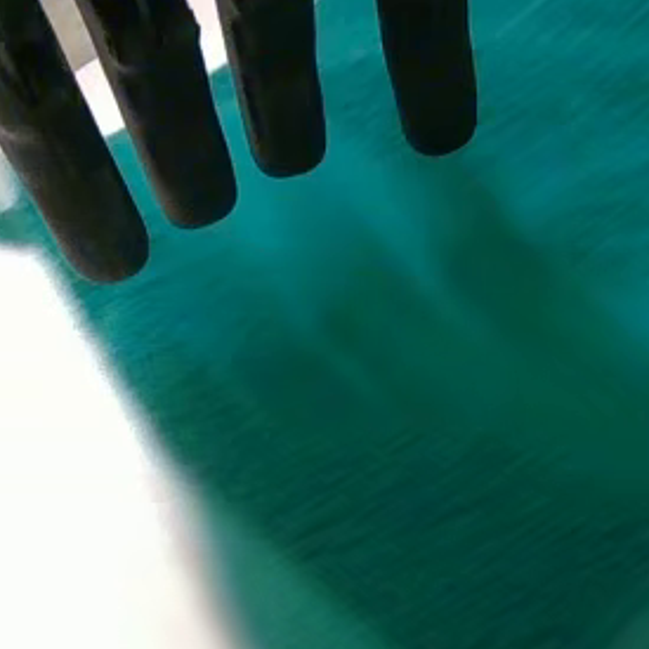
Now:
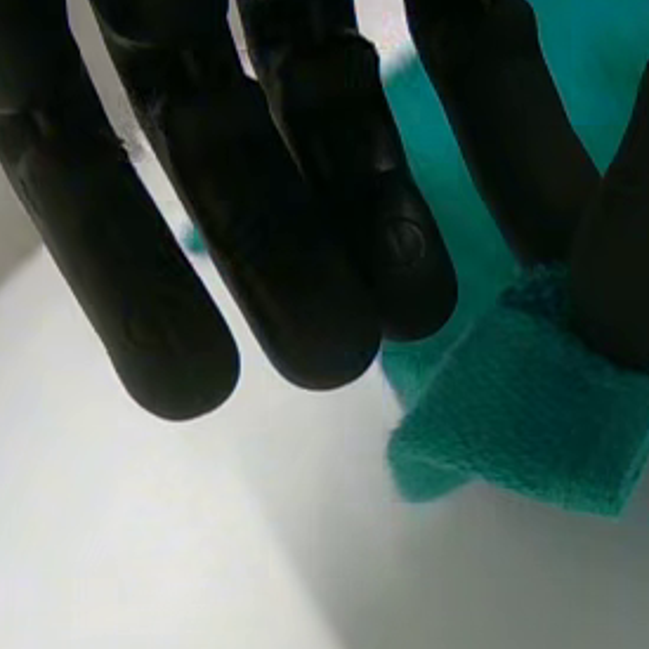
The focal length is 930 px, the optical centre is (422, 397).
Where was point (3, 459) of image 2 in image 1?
out of view
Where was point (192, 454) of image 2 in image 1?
out of view
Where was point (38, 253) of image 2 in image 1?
out of view
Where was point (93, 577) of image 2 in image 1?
out of view
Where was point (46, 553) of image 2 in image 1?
out of view
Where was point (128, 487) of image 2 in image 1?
out of view
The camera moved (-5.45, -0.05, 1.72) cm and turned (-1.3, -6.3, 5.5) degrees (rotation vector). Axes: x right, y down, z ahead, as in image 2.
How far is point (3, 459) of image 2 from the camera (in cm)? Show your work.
In image 1: out of view, so can't triangulate
Estimated depth ≈ 38.9 cm
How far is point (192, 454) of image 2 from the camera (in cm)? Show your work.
In image 1: out of view, so can't triangulate
Estimated depth ≈ 29.2 cm
